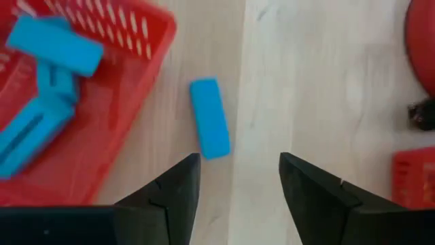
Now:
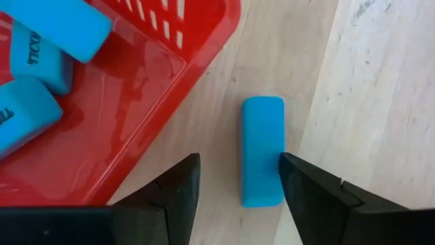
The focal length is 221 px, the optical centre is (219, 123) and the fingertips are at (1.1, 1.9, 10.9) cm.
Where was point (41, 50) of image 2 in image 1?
[58, 76]
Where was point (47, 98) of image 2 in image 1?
[65, 106]
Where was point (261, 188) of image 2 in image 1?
[212, 141]
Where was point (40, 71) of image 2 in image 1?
[59, 89]
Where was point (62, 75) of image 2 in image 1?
[74, 89]
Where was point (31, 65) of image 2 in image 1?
[53, 87]
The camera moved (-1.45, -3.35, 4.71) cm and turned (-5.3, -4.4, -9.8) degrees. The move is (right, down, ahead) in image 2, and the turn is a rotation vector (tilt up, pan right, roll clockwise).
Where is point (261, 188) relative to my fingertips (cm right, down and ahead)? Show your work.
In image 1: (212, 141)
Lens distortion: small
Corrected for the turn = (212, 141) rotated by (5.3, 4.4, 9.8) degrees = (228, 121)
Parallax in y = 121 - 188 = -67 px
Pixels from centre = 121 - 123 = -2 px
Depth = (focal length * move down - pixels from centre * move ahead) / parallax = (221 * (-3.35) - (-2) * 4.71) / (-67) = (-740.35 - (-9.42)) / (-67) = -730.93 / (-67) = 10.9 cm
Right of the camera = (x - centre x) * depth / focal length = (261 - 219) * 10.9 / 221 = 2.1 cm
Down from the camera = (y - centre y) * depth / focal length = (188 - 123) * 10.9 / 221 = 3.2 cm
From the fingertips = (right, down, depth) - fingertips = (2.1, 3.2, 10.9) - (1.1, 1.9, 10.9) = (1.0, 1.3, 0.0) cm
Between the fingers? maybe
